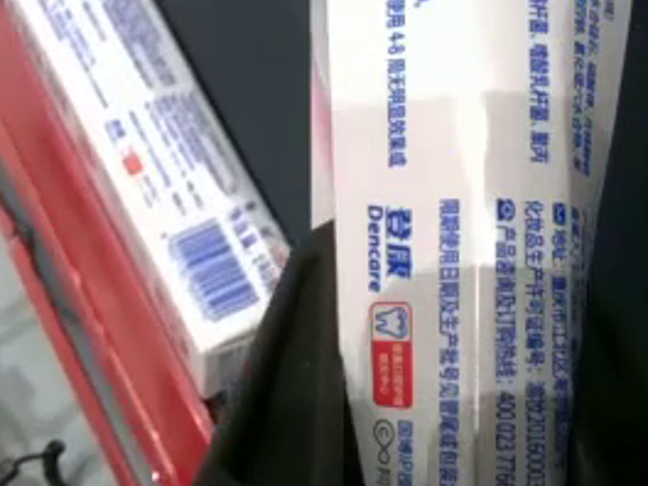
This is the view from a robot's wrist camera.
Input: Can you tell if point (249,455) is closer to the camera than point (146,143)?
Output: yep
Input: Can you tell if point (239,60) is closer to the camera than point (192,440)?
Output: nope
Input: Can you tell if the toothpaste box located at (136,128) is closer to the camera than point (543,423)?
Output: nope
Input: How far from the toothpaste box located at (136,128) is point (249,455)? Tell me briefly.
Output: Around 205 millimetres.
Input: I'd like to know the distance between point (150,89) and point (239,60). Answer in a sentence.
Output: I'd say 99 millimetres.
Input: depth of point (150,89)
Tell me briefly.
Output: 283 millimetres or so.
Input: depth from camera for point (111,89)
Tell me briefly.
Output: 282 millimetres.
